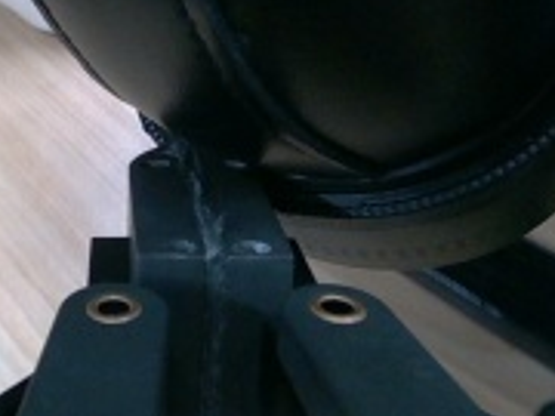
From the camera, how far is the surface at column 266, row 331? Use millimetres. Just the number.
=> 83
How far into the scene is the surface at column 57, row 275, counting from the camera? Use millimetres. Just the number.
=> 254
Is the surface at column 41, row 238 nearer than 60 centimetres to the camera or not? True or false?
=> true
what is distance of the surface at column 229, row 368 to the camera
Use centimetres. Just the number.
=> 8.4
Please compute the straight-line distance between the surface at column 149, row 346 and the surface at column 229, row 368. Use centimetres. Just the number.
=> 1.9
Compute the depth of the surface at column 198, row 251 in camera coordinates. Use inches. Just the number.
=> 3.2
